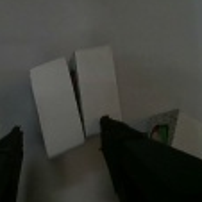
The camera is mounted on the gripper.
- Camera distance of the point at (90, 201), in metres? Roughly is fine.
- Depth: 0.17 m.
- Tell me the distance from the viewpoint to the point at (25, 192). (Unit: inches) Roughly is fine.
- Depth: 6 in.
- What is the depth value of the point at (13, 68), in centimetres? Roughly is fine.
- Around 17 cm.
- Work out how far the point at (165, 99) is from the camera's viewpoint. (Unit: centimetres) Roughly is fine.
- Roughly 19 cm from the viewpoint.
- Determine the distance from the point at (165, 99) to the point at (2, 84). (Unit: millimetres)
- That's roughly 104 mm.
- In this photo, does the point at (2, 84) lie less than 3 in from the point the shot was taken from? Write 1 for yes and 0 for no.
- 0
